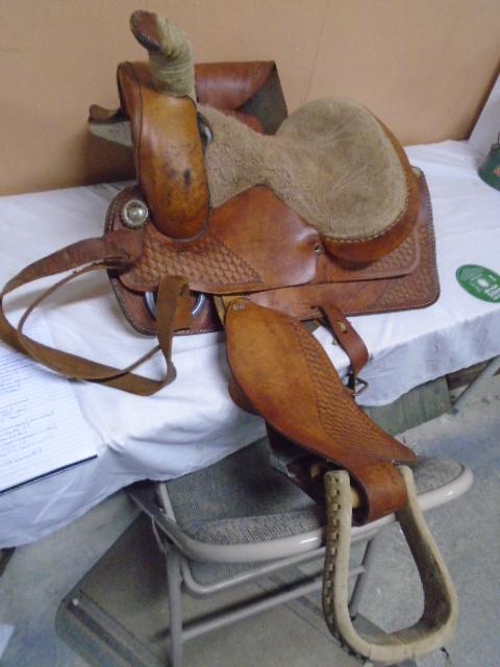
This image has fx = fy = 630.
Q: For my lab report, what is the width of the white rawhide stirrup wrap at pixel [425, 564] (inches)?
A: 4.1 inches.
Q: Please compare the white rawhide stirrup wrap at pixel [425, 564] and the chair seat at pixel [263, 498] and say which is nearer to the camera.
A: The white rawhide stirrup wrap.
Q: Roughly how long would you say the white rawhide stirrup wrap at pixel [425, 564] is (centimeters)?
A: 16.4 centimeters.
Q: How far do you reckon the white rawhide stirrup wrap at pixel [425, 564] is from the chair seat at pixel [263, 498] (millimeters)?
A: 279 millimeters.
